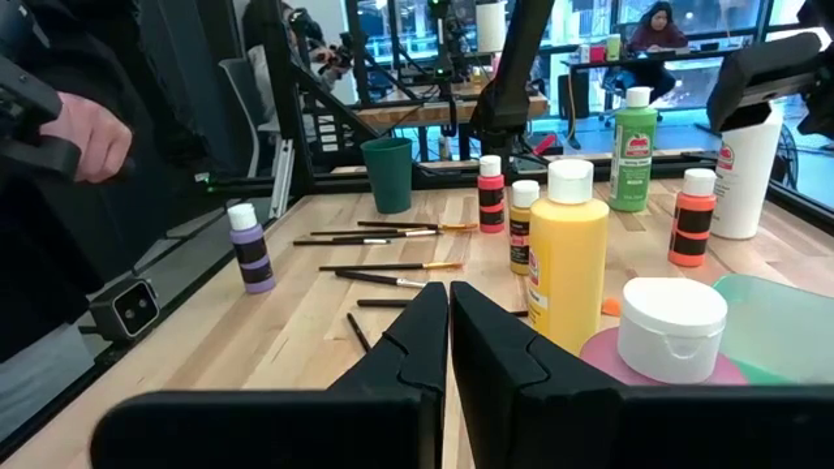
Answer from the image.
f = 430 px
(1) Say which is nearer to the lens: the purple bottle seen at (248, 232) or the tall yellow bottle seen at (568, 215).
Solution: tall yellow bottle
